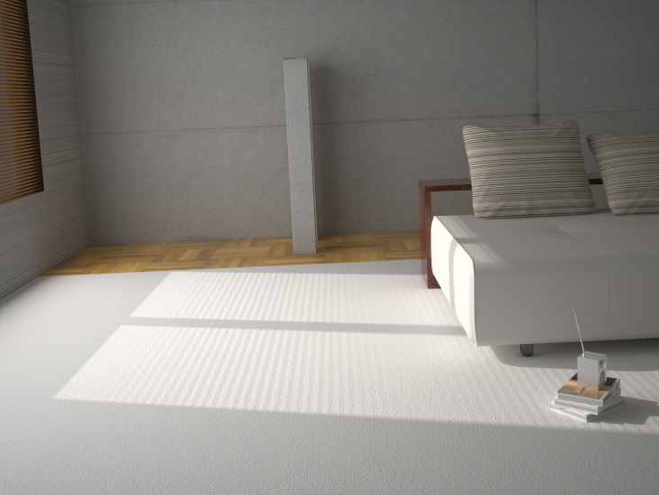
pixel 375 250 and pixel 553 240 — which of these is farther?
pixel 375 250

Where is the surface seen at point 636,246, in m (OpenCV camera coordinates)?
(1.58, -0.01, 4.06)

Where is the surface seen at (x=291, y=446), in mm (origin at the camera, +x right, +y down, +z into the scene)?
(-148, 773, 3168)

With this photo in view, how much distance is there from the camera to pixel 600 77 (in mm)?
7599

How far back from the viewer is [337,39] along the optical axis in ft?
24.8

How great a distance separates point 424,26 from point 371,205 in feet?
5.91

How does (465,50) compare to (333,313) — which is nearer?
(333,313)

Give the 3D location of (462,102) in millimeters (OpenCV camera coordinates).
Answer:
(1294, -1408, 7656)

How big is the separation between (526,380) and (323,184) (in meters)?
4.38

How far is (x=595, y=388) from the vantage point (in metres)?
3.31

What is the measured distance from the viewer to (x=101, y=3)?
7.50 meters

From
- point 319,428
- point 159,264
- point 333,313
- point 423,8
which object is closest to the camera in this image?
point 319,428

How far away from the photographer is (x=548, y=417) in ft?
10.8

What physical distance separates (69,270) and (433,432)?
4.42 metres

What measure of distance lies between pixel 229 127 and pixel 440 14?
90.4 inches

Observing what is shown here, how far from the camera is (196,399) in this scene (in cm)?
371

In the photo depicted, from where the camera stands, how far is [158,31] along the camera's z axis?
7548 millimetres

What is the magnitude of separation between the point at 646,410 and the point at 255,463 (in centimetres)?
162

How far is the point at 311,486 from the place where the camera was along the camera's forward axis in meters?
2.84

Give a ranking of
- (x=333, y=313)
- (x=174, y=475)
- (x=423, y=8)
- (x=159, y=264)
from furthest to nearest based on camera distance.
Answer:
(x=423, y=8)
(x=159, y=264)
(x=333, y=313)
(x=174, y=475)

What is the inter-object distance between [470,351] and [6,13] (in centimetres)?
455

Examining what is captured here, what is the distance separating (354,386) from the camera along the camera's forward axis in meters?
3.77
